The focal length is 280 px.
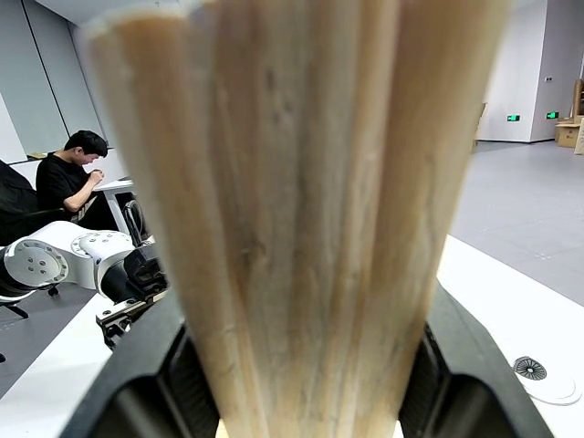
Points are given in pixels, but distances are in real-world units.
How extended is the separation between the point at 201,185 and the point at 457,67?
0.136ft

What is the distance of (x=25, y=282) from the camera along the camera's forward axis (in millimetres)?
309

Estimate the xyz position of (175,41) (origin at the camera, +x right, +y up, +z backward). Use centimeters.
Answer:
(-1.7, 2.5, -3.7)

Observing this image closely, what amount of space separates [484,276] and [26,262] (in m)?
0.584

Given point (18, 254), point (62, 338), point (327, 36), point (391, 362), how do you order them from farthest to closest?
point (62, 338)
point (18, 254)
point (391, 362)
point (327, 36)

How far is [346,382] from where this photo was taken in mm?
63

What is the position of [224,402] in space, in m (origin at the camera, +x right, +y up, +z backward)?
(-0.019, -0.040, -0.066)

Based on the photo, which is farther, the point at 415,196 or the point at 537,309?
the point at 537,309

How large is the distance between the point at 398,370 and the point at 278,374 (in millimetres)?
26

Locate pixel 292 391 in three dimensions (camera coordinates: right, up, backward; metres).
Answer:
(-0.003, -0.036, -0.064)

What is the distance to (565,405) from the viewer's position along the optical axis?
0.753 feet

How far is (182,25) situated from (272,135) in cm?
1.7

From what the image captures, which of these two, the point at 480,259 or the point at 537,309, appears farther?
the point at 480,259

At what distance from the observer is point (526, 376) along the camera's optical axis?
261mm

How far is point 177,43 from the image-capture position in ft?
0.120

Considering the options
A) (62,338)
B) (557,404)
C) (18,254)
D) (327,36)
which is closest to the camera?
(327,36)

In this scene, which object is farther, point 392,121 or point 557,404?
point 557,404

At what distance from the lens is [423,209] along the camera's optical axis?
4.7 centimetres

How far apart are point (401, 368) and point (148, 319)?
2.30 inches

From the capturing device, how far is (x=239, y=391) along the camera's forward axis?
0.210ft

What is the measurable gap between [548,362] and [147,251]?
0.403 meters

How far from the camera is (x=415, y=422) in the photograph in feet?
0.204

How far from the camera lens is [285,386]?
2.48 inches
